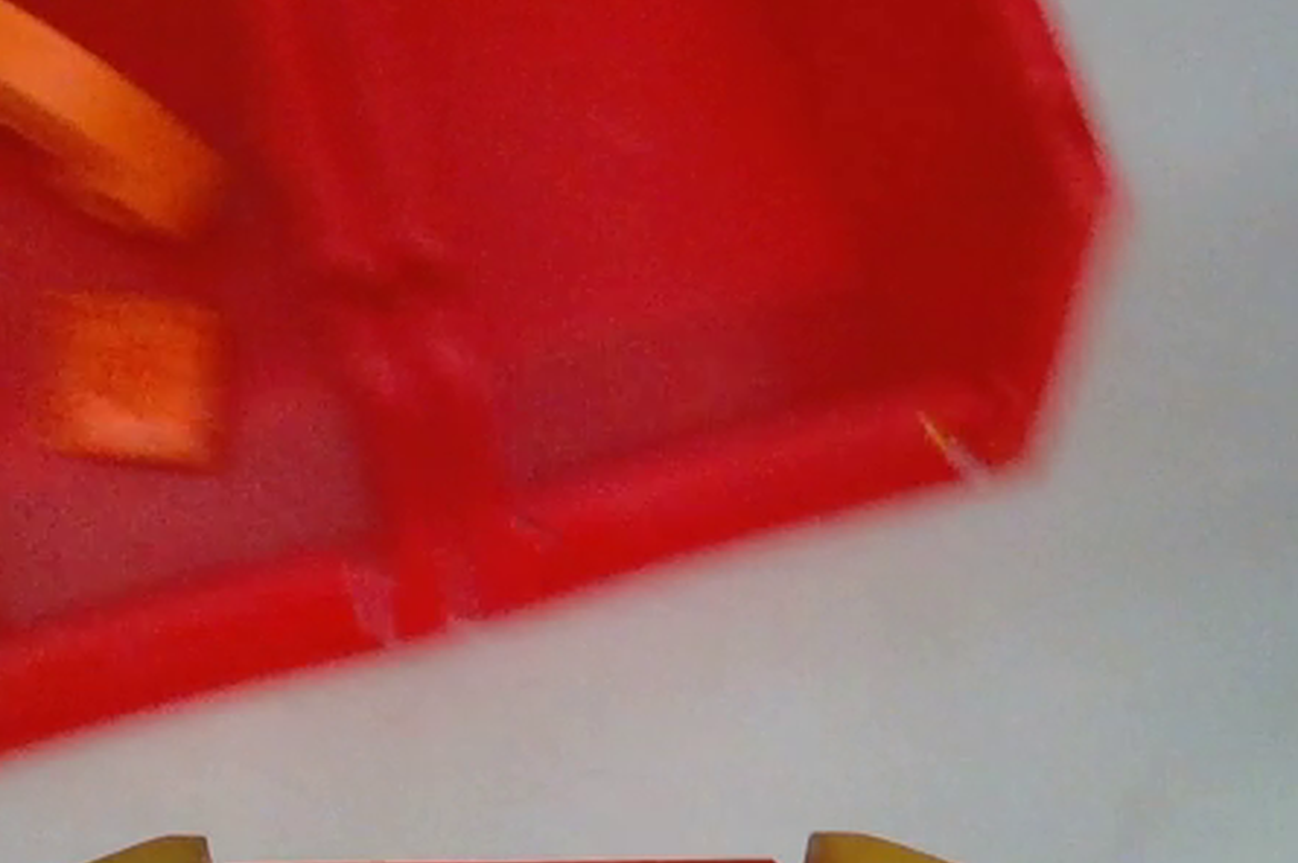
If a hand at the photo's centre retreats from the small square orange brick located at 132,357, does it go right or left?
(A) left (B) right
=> B
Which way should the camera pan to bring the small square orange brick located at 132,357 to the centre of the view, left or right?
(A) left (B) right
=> A
